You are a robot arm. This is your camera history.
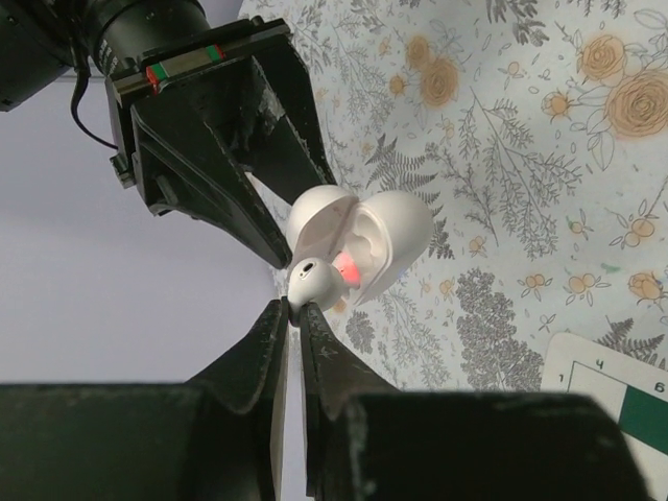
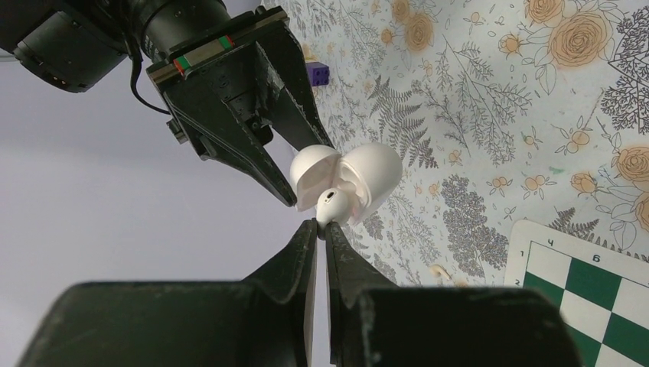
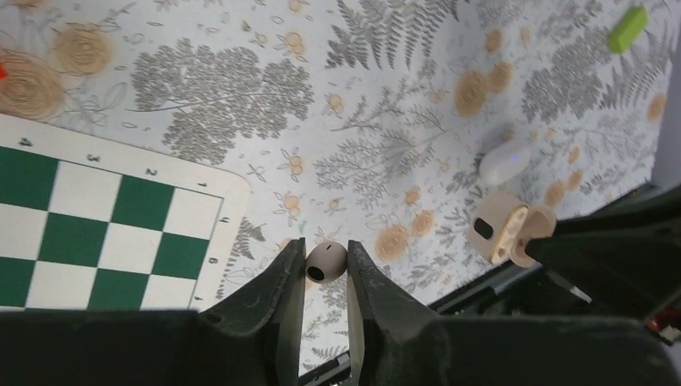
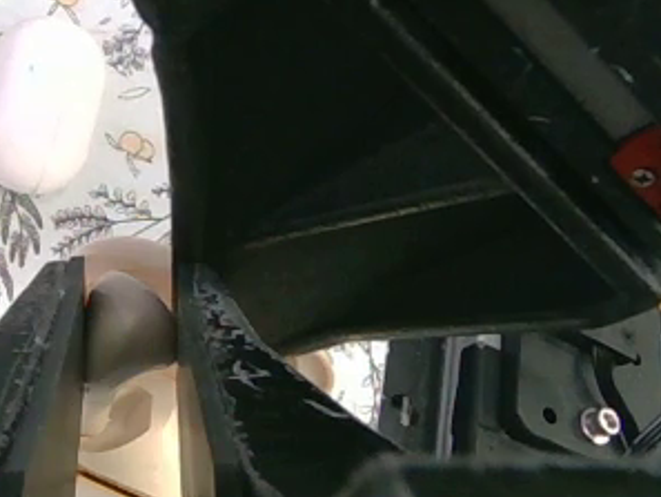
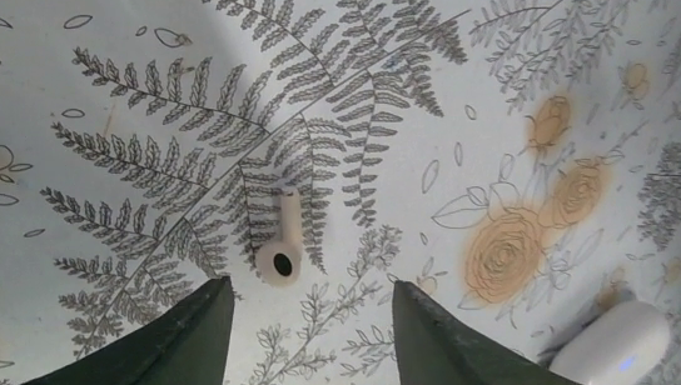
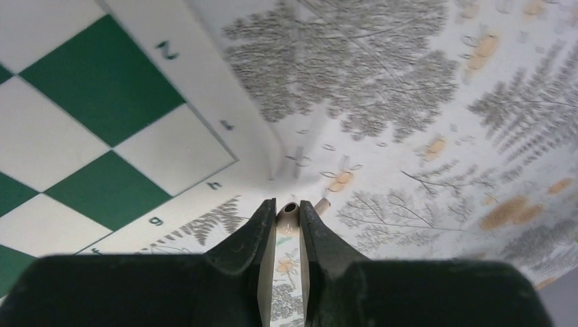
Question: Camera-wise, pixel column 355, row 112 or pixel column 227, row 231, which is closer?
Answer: Pixel column 355, row 112.

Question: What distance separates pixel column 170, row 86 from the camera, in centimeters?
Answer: 11.0 centimeters.

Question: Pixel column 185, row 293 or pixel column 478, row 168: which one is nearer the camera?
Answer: Pixel column 185, row 293.

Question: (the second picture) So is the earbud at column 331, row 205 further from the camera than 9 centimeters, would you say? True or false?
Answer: True.

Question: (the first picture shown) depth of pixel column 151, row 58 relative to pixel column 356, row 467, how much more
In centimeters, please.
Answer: 13.3 centimeters.

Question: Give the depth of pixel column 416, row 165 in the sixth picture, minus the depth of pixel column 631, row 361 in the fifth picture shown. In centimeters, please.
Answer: -6.5 centimeters.

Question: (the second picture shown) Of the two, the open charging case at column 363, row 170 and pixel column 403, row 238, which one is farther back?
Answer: Pixel column 403, row 238.

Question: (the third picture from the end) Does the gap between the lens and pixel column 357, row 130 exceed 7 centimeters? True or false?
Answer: True.

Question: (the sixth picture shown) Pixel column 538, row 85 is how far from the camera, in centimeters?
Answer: 16.9 centimeters.

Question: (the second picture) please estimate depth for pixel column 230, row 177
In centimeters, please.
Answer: 72.9 centimeters.

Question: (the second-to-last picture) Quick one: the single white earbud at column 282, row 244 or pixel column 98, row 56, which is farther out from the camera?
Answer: The single white earbud at column 282, row 244.

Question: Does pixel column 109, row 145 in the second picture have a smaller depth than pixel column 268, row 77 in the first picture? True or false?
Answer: False.

